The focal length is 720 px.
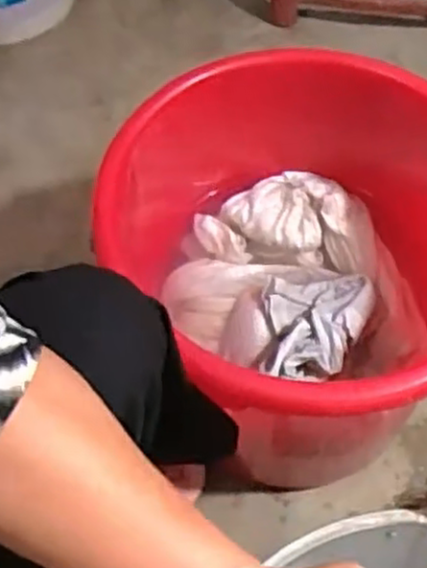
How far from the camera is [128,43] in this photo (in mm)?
1159

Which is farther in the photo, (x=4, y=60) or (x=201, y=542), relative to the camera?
(x=4, y=60)

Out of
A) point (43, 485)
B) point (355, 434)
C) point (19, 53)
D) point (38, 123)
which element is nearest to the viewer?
point (43, 485)

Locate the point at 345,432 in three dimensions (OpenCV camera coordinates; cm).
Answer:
(11.4, 12.4, 64.0)

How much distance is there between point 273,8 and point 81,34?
0.388m

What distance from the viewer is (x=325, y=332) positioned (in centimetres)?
68.5

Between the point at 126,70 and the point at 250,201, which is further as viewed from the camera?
the point at 126,70

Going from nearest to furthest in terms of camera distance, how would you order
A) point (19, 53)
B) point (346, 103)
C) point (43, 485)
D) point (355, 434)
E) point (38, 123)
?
1. point (43, 485)
2. point (355, 434)
3. point (346, 103)
4. point (38, 123)
5. point (19, 53)

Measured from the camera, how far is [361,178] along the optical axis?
2.584ft

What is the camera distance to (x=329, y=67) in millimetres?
678

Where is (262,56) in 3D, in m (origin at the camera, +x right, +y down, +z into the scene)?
(0.048, -0.223, 0.683)

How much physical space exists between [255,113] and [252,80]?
5.1 cm

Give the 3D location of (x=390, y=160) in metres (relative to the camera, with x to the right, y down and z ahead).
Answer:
(0.187, -0.131, 0.749)

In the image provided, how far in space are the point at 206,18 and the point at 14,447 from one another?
1040mm

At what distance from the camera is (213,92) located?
73.5 cm

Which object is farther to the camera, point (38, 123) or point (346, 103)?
point (38, 123)

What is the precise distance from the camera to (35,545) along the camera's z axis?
1.199 ft

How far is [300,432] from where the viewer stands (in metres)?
0.641

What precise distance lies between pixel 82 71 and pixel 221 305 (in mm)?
568

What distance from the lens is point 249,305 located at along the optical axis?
72.4 cm

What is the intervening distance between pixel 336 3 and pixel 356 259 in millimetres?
648

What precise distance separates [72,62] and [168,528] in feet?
3.069

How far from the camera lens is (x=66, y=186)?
1.013 m
